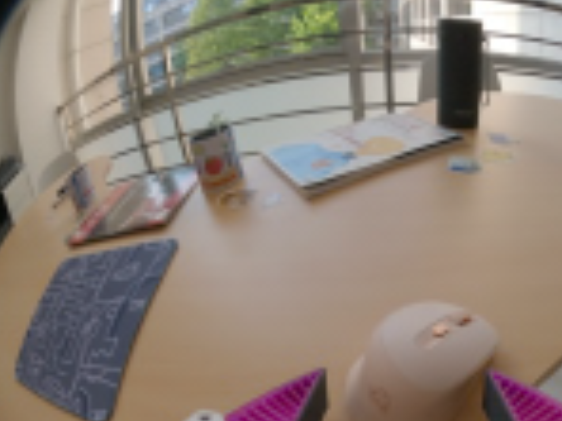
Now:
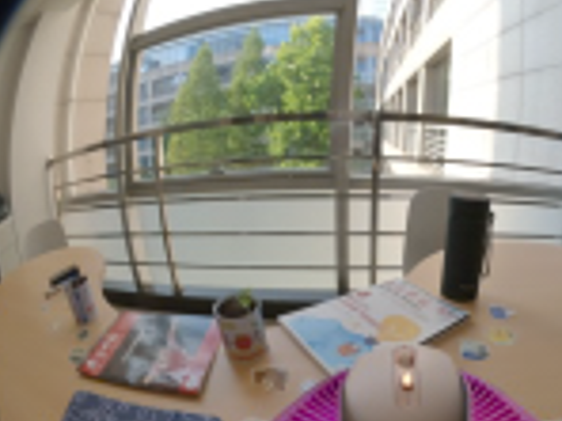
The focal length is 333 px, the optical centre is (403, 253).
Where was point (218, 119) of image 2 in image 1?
[223, 16]
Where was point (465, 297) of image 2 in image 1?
[463, 126]
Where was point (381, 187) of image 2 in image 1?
[395, 59]
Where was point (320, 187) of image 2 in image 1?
[332, 65]
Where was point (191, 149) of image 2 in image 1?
[200, 52]
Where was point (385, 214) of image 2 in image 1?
[400, 84]
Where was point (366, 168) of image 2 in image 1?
[378, 42]
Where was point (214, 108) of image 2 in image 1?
[219, 9]
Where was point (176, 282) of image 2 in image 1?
hidden
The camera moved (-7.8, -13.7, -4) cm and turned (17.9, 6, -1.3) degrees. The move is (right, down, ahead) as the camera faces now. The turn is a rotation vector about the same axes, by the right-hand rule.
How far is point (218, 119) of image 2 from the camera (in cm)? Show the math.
Same point in image 1: (223, 16)
Lens distortion: too large to triangulate
Depth ≈ 152.9 cm
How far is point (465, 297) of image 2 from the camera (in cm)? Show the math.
Same point in image 1: (463, 126)
Lens distortion: too large to triangulate
Depth ≈ 68.1 cm
